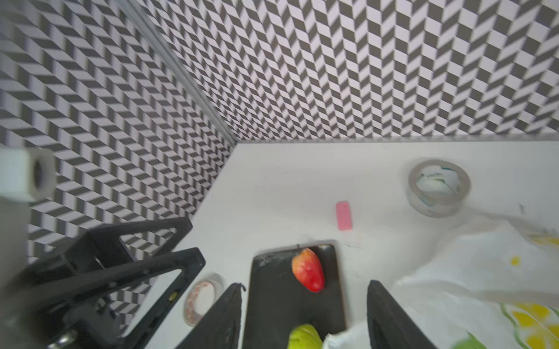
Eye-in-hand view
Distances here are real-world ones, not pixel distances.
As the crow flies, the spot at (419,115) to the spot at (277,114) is 14.4 inches.
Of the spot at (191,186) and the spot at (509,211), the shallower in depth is the spot at (509,211).
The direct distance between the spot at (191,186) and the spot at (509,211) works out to 32.7 inches.
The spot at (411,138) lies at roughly 19.8 inches from the camera.
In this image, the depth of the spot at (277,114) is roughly 23.2 inches.
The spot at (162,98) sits 23.7 inches from the camera.
